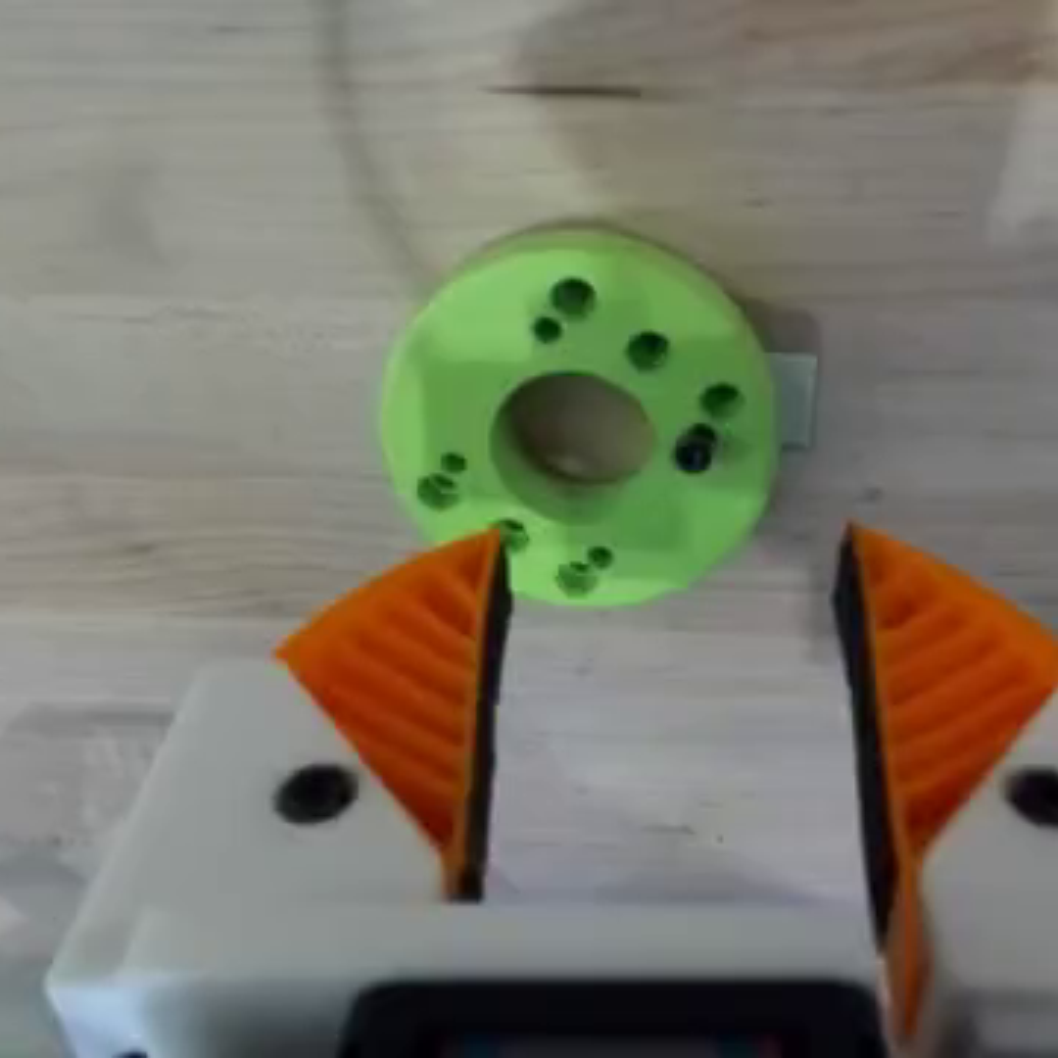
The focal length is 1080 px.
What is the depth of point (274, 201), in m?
0.236
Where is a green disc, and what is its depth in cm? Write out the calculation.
Pixel: (577, 312)
Opposite edges: (383, 417), (774, 417)
Span in pixels = 774 − 383 = 391 px
Actual span ≈ 8.6 cm
Distance = focal length × actual span ÷ span in pixels = 1080 × 8.6 ÷ 391 = 23.8 cm
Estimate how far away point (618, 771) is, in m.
0.314
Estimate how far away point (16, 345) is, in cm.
25.9
